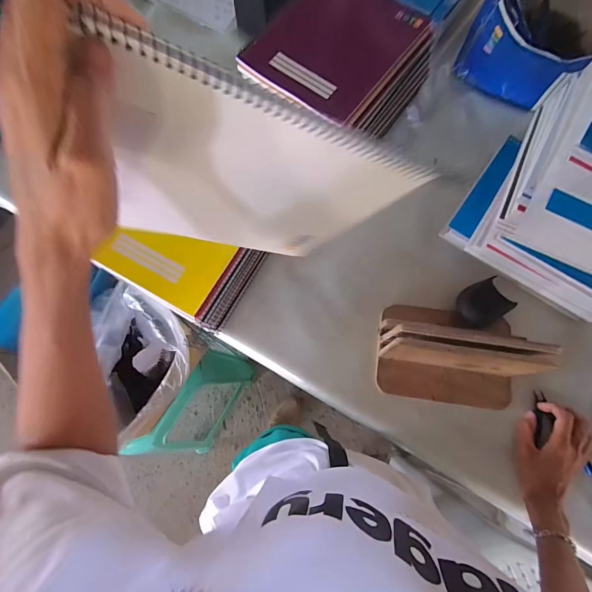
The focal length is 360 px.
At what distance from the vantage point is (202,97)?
0.208 m

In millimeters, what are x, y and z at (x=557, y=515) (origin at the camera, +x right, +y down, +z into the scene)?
(323, 272, 440)

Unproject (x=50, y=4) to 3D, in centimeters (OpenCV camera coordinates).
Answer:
(-10.1, -11.9, 14.9)

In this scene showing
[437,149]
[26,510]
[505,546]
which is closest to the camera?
[26,510]

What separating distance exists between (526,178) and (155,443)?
81.7cm

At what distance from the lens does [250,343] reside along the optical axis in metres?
0.559

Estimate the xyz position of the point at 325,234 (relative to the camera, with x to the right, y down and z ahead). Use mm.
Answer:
(31, -65, 382)

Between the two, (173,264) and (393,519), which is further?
(173,264)

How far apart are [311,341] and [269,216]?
254mm

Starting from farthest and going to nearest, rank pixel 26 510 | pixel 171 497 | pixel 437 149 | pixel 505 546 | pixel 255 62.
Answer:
pixel 171 497, pixel 505 546, pixel 437 149, pixel 255 62, pixel 26 510

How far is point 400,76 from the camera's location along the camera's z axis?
550mm

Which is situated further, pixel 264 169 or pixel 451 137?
pixel 451 137

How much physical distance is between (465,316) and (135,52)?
51.3 centimetres

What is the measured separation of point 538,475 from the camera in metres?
0.464

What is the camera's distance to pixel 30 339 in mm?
229

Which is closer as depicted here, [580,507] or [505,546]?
[580,507]

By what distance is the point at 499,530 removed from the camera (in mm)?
747

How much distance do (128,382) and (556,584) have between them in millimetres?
671

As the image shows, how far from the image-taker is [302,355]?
54.9cm

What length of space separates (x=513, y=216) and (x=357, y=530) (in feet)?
1.336

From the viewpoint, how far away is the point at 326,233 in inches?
15.02

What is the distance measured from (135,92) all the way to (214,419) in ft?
3.945

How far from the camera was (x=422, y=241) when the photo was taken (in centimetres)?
62.5
